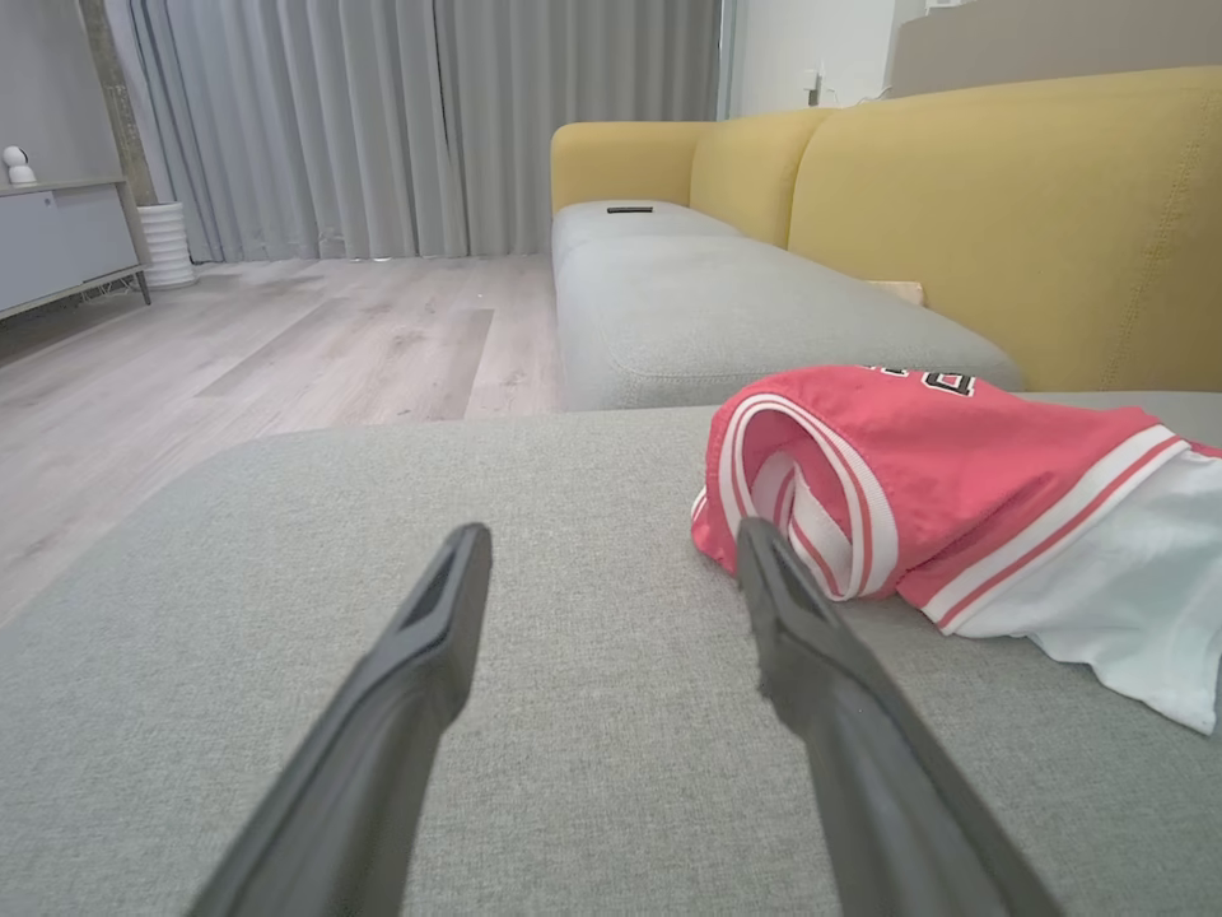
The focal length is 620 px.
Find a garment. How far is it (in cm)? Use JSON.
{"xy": [1076, 533], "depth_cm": 24.9}
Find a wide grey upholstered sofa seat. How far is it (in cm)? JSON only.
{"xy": [696, 310], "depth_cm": 87.8}
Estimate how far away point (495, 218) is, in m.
3.625
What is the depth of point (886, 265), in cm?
119.3
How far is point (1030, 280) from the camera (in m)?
0.825
